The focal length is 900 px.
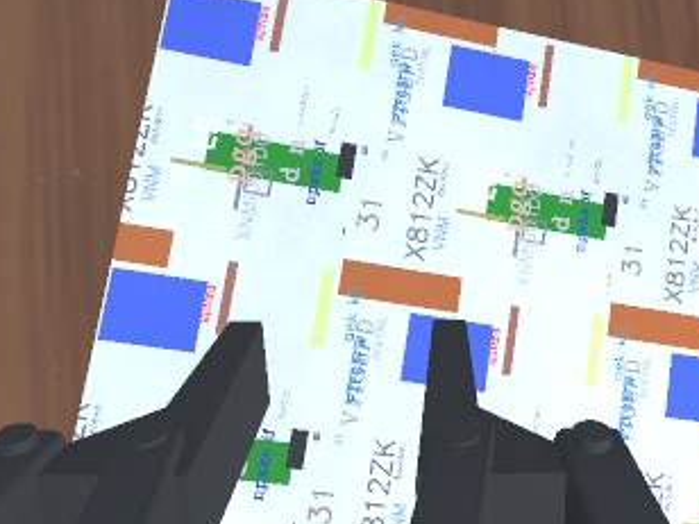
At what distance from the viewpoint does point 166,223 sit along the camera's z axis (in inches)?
8.71

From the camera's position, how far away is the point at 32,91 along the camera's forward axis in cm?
23.9

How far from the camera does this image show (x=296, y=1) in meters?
0.23

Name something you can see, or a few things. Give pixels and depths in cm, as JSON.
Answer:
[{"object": "book", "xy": [518, 225], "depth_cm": 22.9}]

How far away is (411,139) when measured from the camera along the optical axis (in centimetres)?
22.8

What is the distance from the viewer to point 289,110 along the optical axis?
22.6cm

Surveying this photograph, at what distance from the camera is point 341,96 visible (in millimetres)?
227
